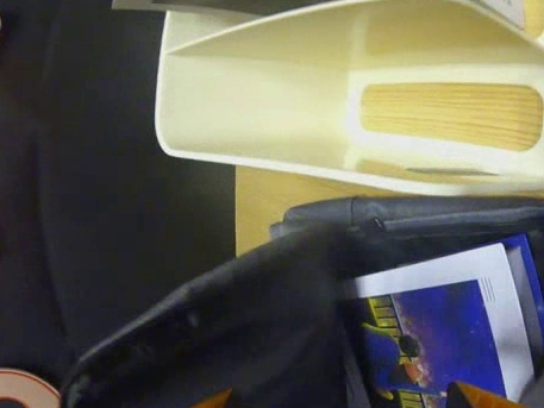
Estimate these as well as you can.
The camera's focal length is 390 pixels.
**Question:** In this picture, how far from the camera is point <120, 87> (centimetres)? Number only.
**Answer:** 49.5

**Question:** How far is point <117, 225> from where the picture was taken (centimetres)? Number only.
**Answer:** 53.3

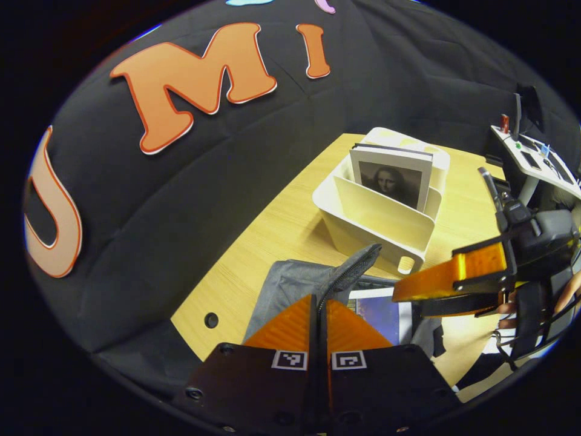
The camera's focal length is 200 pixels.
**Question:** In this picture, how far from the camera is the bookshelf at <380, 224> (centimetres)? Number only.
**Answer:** 41.7

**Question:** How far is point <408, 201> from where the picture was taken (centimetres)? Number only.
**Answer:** 35.7

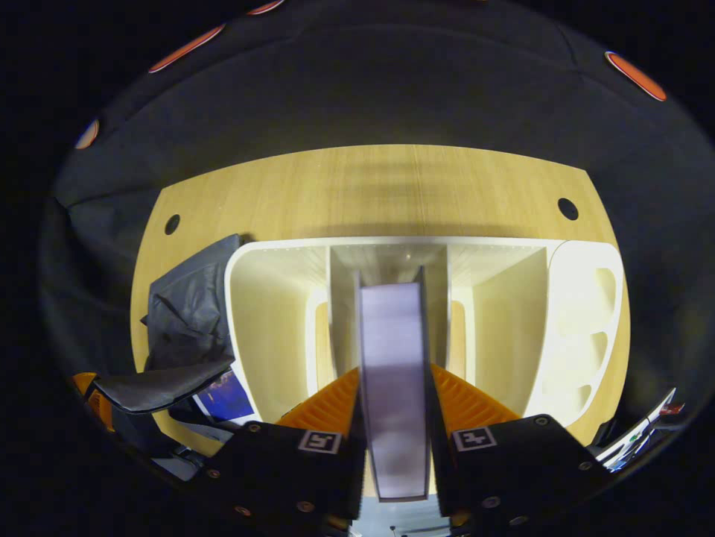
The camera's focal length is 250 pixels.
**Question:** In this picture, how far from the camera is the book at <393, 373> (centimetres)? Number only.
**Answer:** 12.8

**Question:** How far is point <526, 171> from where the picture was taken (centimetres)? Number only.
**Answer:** 38.3

